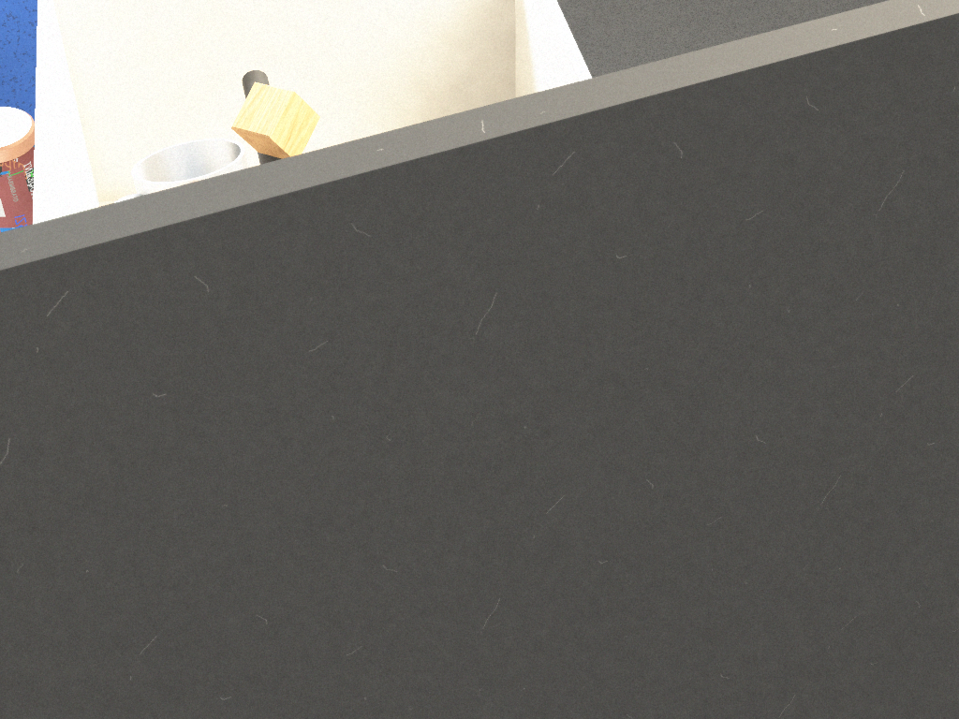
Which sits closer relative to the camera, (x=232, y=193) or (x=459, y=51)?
(x=232, y=193)

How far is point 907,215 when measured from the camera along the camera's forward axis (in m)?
0.684

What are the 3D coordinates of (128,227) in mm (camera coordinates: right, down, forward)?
(-118, -44, 525)

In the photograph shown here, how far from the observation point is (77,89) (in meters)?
1.320

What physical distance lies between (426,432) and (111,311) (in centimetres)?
15.6

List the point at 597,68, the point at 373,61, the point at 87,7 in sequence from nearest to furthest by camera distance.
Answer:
the point at 87,7 → the point at 373,61 → the point at 597,68

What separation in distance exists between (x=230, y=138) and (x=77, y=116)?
136 millimetres

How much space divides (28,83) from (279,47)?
450mm

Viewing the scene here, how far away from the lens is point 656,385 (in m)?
0.687

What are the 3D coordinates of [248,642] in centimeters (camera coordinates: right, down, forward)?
(-10.1, 12.4, 68.3)

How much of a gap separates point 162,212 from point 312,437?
0.126 metres

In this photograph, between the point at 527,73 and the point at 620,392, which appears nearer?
the point at 620,392

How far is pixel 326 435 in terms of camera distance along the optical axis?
0.621 m

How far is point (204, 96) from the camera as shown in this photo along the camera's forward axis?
134.8 centimetres

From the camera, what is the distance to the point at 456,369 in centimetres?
62.8

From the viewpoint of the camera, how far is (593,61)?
3008mm

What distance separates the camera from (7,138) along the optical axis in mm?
1248

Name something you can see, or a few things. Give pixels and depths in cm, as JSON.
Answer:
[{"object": "cube", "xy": [275, 121], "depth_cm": 117.7}]
